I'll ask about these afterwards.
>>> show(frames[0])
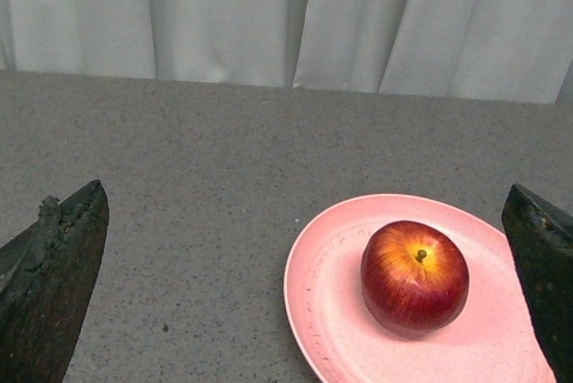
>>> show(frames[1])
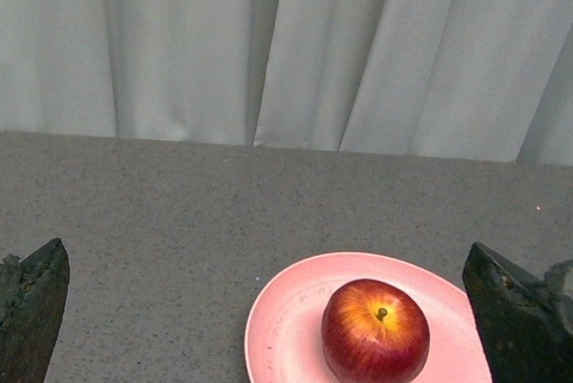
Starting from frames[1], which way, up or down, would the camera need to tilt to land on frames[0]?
down
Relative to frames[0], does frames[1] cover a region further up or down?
up
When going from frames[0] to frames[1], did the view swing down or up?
up
